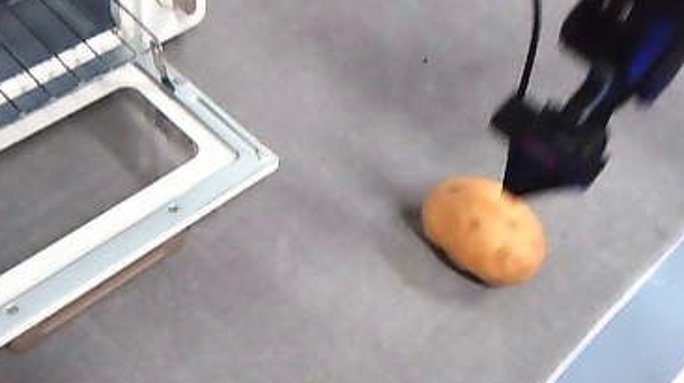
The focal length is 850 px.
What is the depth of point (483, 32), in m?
0.76
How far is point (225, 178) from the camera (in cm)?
57.6
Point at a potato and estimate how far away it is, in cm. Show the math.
Pixel: (483, 226)
Edge pixels: (430, 190), (537, 266)
Size in the image = √((537 - 430)² + (266 - 190)²) = 131 px
Real size ≈ 9.3 cm
Distance = focal length · real size / size in the image = 850 · 9.3 / 131 = 60.3 cm
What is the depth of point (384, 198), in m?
0.65
